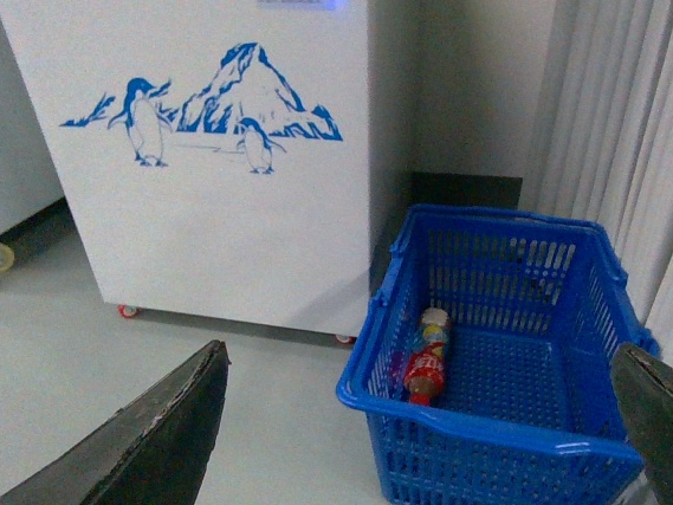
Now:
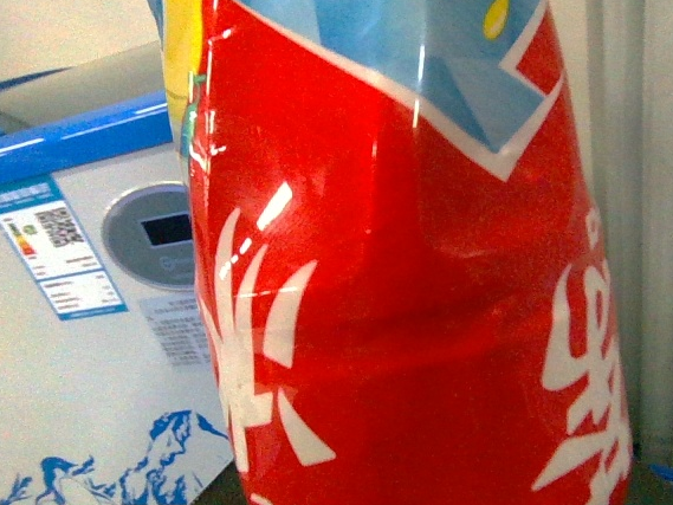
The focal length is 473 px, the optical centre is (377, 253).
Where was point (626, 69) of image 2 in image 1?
out of view
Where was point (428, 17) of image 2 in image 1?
out of view
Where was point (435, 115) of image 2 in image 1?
out of view
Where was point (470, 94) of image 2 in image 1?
out of view
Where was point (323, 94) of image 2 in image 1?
out of view
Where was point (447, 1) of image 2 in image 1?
out of view
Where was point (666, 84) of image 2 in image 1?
out of view
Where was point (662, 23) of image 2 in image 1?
out of view
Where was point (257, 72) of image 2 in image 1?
out of view
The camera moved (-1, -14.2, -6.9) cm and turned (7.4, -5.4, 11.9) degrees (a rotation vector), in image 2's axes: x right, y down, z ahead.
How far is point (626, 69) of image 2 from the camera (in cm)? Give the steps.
Same point in image 1: out of view, so can't triangulate
Depth by eye ≈ 54.1 cm
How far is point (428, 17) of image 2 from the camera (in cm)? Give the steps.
Same point in image 1: out of view, so can't triangulate
Depth by eye ≈ 5.9 cm
